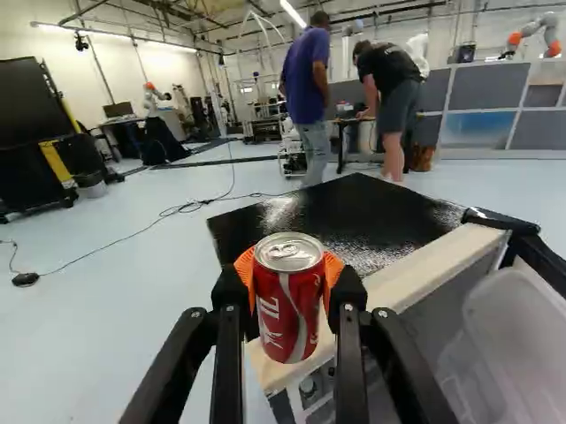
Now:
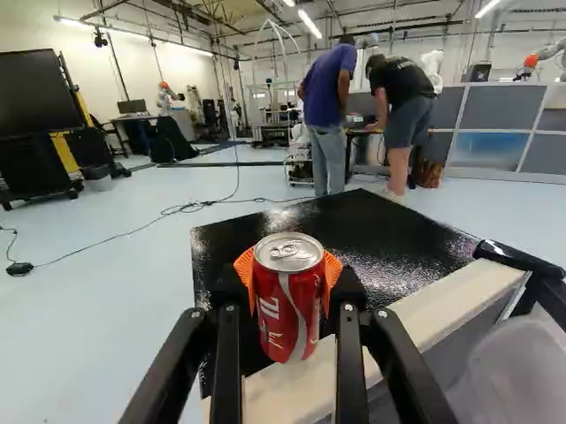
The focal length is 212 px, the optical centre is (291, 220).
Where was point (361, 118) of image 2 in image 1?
[351, 107]
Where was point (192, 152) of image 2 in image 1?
[184, 152]
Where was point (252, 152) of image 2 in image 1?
[244, 148]
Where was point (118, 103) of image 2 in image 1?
[105, 107]
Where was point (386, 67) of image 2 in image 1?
[374, 53]
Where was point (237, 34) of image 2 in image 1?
[219, 27]
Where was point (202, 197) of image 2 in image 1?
[199, 196]
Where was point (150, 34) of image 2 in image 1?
[131, 34]
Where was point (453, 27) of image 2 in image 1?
[436, 9]
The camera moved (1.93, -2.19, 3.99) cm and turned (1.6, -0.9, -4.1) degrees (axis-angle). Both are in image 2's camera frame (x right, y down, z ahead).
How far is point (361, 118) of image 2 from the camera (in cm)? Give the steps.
Same point in image 1: (351, 107)
Lens distortion: small
Without the rotation = (351, 107) rotated by (-1.6, 0.9, 4.1) degrees = (361, 119)
Disparity in y = 119 − 118 = 1 px, too small to triangulate
Estimated depth ≈ 280.0 cm
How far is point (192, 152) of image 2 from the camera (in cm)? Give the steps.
Same point in image 1: (184, 152)
Lens distortion: small
Without the rotation = (184, 152) rotated by (-1.6, 0.9, 4.1) degrees = (194, 152)
Disparity in x = 194 − 192 = 2 px, too small to triangulate
Estimated depth ≈ 535.7 cm
